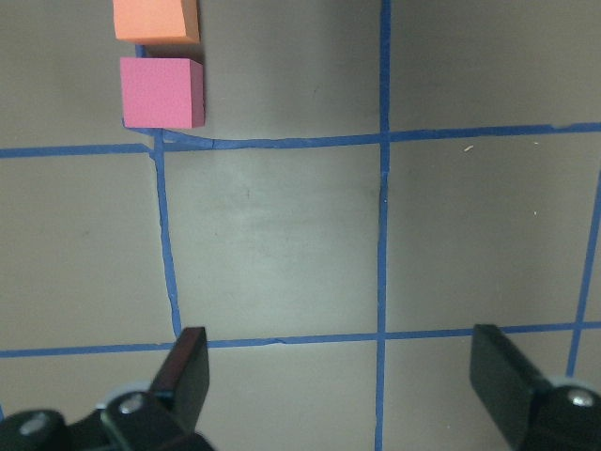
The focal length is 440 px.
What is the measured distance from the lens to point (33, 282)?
493 mm

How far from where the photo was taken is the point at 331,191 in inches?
18.62

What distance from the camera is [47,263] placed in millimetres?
487

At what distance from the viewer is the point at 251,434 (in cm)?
56.2

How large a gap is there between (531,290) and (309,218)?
0.908 ft

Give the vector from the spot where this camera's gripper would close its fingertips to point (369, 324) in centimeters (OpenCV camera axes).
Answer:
(6.1, 8.1, 36.3)

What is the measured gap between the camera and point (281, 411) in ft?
1.813

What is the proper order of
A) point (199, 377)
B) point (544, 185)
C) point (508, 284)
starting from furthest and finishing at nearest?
point (508, 284) → point (544, 185) → point (199, 377)

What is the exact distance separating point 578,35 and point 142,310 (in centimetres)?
54.7

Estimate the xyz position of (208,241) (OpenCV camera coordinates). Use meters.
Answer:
(-0.109, 0.019, 0.485)

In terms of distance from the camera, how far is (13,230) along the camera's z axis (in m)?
0.475

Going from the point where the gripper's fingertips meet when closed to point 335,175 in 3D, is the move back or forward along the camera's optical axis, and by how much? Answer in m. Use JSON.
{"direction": "forward", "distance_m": 0.308}

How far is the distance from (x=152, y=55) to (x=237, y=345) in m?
0.330

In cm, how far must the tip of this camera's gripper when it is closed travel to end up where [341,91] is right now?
33.2

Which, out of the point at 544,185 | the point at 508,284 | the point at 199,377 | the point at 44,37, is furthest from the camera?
the point at 508,284

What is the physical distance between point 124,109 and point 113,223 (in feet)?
0.442

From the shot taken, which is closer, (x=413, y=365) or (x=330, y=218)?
(x=330, y=218)

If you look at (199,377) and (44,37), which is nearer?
(199,377)

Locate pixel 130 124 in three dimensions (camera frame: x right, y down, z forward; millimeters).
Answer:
(-164, -92, 405)

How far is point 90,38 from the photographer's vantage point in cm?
42.1

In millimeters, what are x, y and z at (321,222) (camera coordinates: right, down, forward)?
(15, -2, 483)

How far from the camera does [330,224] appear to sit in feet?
1.587

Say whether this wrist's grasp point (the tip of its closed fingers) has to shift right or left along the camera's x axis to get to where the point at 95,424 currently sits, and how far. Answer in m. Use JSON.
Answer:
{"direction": "left", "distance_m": 0.059}

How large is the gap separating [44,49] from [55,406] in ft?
1.363

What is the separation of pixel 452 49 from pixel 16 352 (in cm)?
59.3

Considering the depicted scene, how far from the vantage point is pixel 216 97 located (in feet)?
1.444

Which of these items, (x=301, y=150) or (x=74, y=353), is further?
(x=74, y=353)
